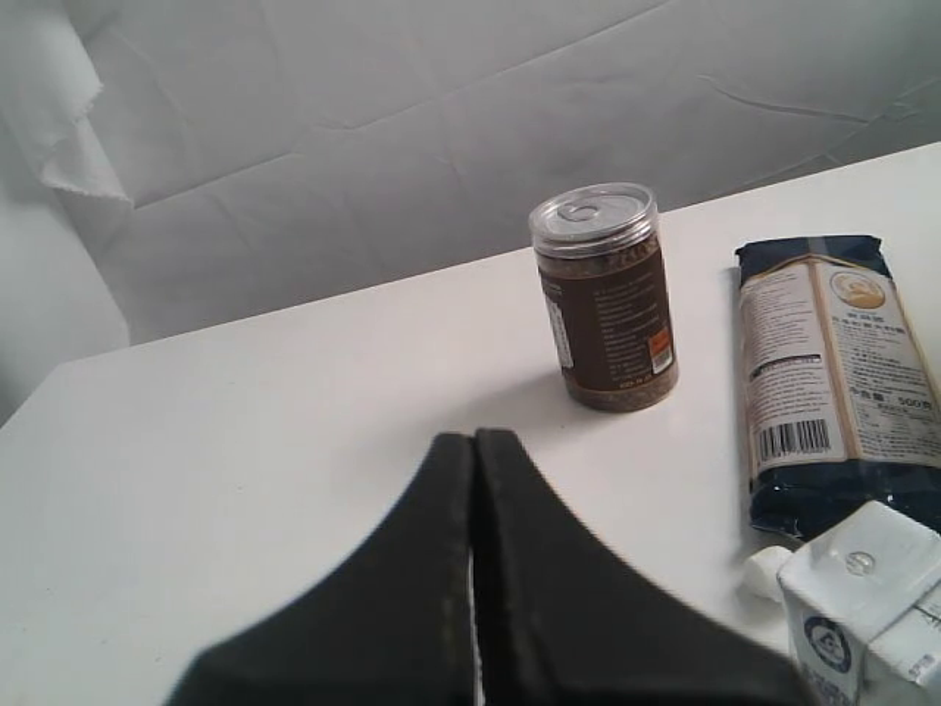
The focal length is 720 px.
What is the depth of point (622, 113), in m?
0.79
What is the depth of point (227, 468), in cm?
48.4
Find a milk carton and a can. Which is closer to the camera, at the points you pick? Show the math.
Milk carton: pixel (868, 590), depth ~ 20.9 cm
Can: pixel (606, 294), depth ~ 37.9 cm
Comparison: 20.9 < 37.9
Answer: milk carton
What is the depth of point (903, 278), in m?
0.46
